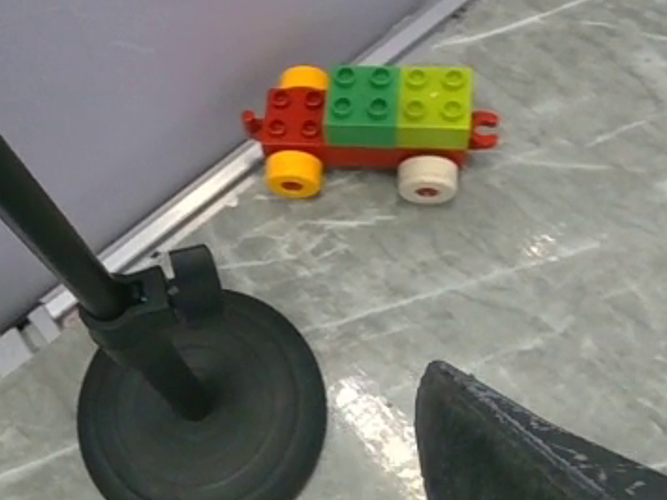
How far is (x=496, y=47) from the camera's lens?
437 mm

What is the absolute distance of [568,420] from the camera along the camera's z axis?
1.193 feet

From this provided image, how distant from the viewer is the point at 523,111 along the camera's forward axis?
0.422 m

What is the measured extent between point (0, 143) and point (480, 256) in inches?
10.73

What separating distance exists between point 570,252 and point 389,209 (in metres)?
0.085

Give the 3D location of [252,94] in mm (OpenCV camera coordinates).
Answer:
(-44, -82, 431)

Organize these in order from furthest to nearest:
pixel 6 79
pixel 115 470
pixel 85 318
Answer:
pixel 115 470 → pixel 6 79 → pixel 85 318

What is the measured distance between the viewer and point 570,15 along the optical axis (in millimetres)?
442

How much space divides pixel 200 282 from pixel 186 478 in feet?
0.447

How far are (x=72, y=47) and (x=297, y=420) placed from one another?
184 millimetres

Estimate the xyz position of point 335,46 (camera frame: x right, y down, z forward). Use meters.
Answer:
(0.000, -0.110, 0.448)

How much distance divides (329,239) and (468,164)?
0.078 meters

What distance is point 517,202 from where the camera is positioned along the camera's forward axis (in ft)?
1.324

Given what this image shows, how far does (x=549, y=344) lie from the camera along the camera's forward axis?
1.237ft

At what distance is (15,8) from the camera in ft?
0.922

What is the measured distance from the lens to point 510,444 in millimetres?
107

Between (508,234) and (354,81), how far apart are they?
0.102 m

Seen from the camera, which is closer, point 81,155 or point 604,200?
point 81,155

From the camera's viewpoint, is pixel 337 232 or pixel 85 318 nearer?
pixel 85 318

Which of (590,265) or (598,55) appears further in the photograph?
(598,55)

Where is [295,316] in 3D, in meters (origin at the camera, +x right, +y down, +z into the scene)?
(-0.019, 0.032, 0.387)

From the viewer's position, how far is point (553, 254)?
1.290ft

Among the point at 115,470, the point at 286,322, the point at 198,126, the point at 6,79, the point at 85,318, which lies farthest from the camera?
the point at 198,126
